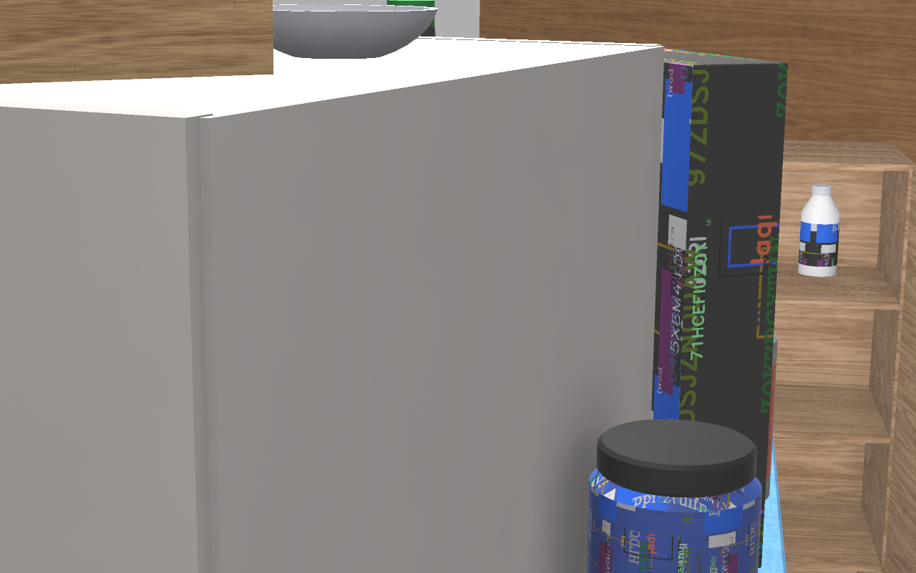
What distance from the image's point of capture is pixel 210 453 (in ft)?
1.471

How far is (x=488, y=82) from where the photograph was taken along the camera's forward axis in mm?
594

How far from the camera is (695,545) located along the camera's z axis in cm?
68.2

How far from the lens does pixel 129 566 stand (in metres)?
0.461

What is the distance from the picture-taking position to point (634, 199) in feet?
2.518

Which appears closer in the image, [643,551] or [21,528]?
[21,528]

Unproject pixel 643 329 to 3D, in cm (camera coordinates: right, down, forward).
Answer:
(9.6, 2.2, 80.2)

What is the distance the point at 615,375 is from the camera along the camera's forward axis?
30.19 inches

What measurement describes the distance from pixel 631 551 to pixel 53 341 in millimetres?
322

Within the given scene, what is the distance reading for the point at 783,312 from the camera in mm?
2416

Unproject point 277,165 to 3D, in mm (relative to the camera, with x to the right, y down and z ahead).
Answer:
(-54, -36, 461)

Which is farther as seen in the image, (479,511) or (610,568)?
(610,568)

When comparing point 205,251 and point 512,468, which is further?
point 512,468

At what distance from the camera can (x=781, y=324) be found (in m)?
2.421

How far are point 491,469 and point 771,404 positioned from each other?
0.387 m

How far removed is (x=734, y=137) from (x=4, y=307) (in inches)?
18.05

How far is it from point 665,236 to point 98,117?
45.7cm

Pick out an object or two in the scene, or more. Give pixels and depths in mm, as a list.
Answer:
- jar (673,500): 682 mm
